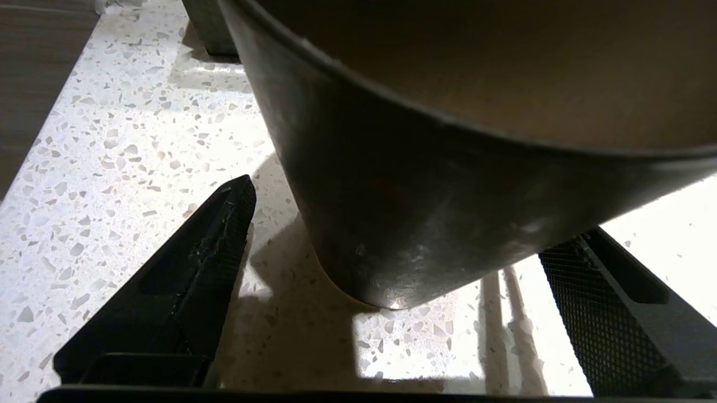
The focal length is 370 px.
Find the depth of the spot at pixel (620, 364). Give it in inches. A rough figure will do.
3 inches
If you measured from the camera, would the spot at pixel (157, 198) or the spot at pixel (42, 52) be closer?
the spot at pixel (157, 198)
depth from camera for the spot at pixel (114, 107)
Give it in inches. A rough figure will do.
6 inches
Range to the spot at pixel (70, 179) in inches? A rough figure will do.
6 inches
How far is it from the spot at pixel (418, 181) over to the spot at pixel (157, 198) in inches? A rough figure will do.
5 inches
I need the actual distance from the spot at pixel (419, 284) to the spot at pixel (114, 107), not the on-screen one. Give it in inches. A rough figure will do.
6 inches
